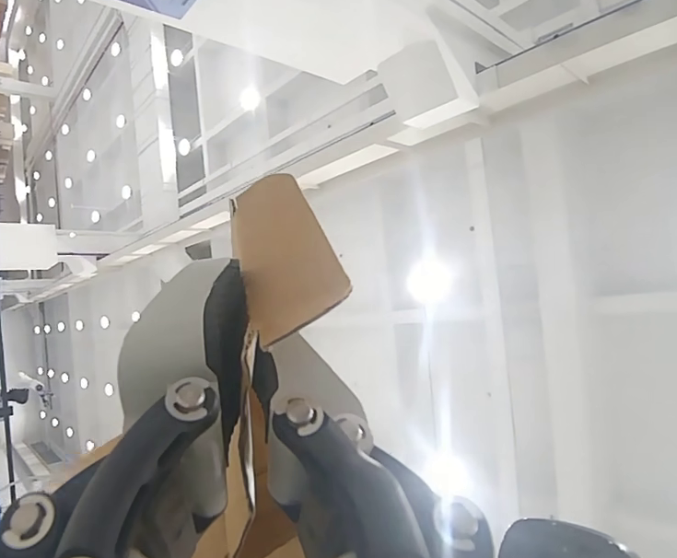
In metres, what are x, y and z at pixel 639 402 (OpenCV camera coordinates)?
(2.139, 0.888, 3.484)

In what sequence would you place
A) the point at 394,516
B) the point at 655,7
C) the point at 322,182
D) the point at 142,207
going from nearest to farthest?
the point at 394,516
the point at 655,7
the point at 322,182
the point at 142,207

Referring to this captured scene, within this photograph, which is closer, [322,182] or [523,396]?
[523,396]

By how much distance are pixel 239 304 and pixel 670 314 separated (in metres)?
3.976

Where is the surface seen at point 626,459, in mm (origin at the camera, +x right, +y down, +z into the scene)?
(2104, 1321, 3529)

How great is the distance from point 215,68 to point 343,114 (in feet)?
6.917

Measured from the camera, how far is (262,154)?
540.5 cm

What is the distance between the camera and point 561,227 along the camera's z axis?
151.49 inches

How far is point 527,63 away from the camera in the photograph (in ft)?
12.487

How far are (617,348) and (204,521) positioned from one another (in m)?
4.086

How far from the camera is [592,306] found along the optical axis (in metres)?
3.698

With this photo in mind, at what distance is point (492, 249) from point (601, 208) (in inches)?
33.38

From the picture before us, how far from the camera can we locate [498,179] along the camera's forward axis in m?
4.183

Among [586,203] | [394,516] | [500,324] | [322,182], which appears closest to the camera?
[394,516]

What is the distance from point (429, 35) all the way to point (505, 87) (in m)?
0.761

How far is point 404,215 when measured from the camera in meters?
4.709

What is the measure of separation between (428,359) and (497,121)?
7.410 ft

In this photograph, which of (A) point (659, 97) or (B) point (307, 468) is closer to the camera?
(B) point (307, 468)

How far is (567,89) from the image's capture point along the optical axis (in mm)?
3846

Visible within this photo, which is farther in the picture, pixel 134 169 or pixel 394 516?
pixel 134 169

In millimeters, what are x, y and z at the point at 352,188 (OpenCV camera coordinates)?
(143, -1011, 5108)

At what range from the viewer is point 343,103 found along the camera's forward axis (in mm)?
4790

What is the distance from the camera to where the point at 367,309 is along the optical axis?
4.990m
